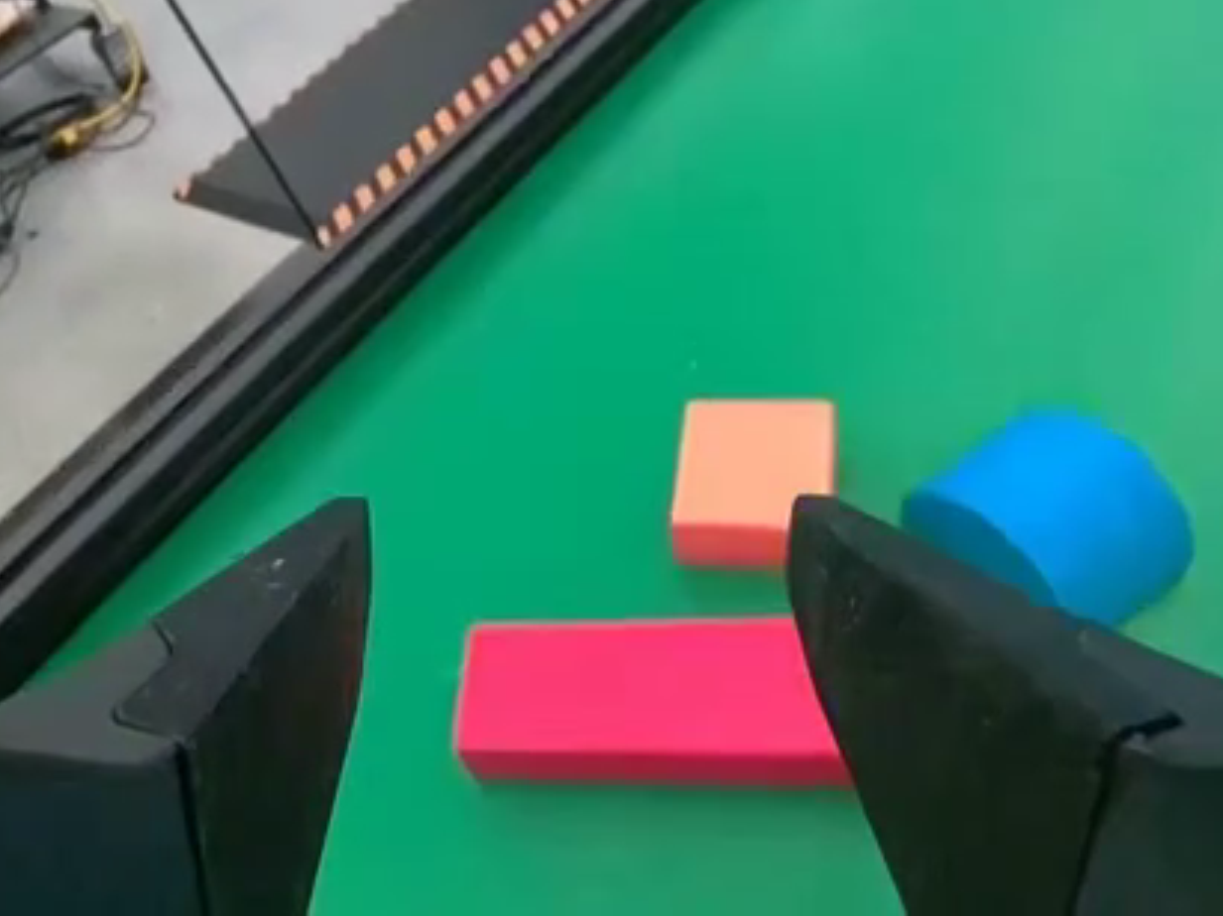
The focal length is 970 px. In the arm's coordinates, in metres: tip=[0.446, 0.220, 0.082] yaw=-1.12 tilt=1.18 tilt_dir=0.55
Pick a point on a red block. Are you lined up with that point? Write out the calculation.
Red block: pixel (596, 703)
Where the gripper would land if lowered vertically: (663, 835)
Gap right in the picture ≈ -0.006 m
Gap up in the picture ≈ 0.016 m
Picture right, in the arm's axes = (cos(yaw), sin(yaw)) = (cos(-1.12), sin(-1.12)) = (0.436, -0.900)
Picture up, in the arm's axes = (-sin(yaw), cos(yaw)) = (0.900, 0.436)
Move = gap right × picture right + gap up × picture up = -0.006 × (0.436, -0.900) + 0.016 × (0.900, 0.436) = (0.012, 0.012) m
Goal = tip + move = (0.446, 0.220) + (0.012, 0.012) = (0.458, 0.232) m
Length of the move = √(0.012² + 0.012²) = 0.017 m
Lined up (within 0.02 m)? 0.017 < 0.02, so yes
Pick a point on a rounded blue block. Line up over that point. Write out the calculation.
Rounded blue block: pixel (1054, 510)
Where the gripper would land if lowered vertically: (663, 835)
Gap right in the picture ≈ 0.073 m
Gap up in the picture ≈ 0.036 m
Picture right, in the arm's axes = (cos(yaw), sin(yaw)) = (cos(-1.12), sin(-1.12)) = (0.436, -0.900)
Picture up, in the arm's axes = (-sin(yaw), cos(yaw)) = (0.900, 0.436)
Move = gap right × picture right + gap up × picture up = 0.073 × (0.436, -0.900) + 0.036 × (0.900, 0.436) = (0.064, -0.050) m
Goal = tip + move = (0.446, 0.220) + (0.064, -0.050) = (0.510, 0.170) m
Length of the move = √(0.064² + (-0.050)²) = 0.081 m
Lined up before the move (within 0.02 m)? 0.081 ≥ 0.02, so no
